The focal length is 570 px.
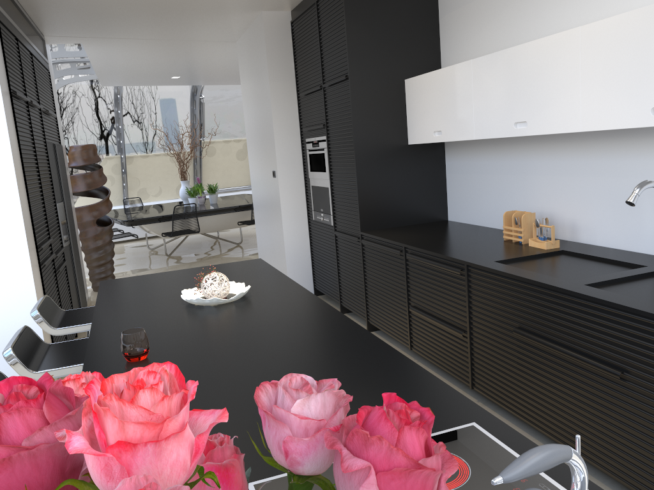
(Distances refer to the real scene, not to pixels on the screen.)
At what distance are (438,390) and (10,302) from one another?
322 centimetres

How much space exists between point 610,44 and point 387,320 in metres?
2.43

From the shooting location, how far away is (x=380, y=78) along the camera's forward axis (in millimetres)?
4472

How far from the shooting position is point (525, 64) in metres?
3.20

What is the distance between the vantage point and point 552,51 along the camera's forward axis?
2996 mm

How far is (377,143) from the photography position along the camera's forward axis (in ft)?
14.9

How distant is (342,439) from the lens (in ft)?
0.96

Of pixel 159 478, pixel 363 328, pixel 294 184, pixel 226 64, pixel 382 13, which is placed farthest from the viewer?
pixel 226 64

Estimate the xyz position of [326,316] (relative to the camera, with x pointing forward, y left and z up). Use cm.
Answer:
(234, 0, -30)

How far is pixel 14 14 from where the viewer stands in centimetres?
490

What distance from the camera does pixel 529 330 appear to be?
2755 millimetres

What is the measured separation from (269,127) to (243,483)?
5.65m

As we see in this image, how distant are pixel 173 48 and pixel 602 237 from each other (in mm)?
5593

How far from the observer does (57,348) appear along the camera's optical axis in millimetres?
2582

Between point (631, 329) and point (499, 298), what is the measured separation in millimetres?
819

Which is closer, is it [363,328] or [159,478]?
[159,478]

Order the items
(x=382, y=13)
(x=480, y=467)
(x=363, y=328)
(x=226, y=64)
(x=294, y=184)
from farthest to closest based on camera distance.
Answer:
(x=226, y=64) → (x=294, y=184) → (x=382, y=13) → (x=363, y=328) → (x=480, y=467)

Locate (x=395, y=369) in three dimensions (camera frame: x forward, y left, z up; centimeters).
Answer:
(174, -21, -38)

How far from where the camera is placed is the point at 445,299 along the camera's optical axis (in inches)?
136

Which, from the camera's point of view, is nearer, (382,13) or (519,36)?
(519,36)

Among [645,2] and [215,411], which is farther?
[645,2]

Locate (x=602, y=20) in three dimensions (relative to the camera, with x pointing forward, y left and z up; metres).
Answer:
(2.67, -1.30, 1.06)

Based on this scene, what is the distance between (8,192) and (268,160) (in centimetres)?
286
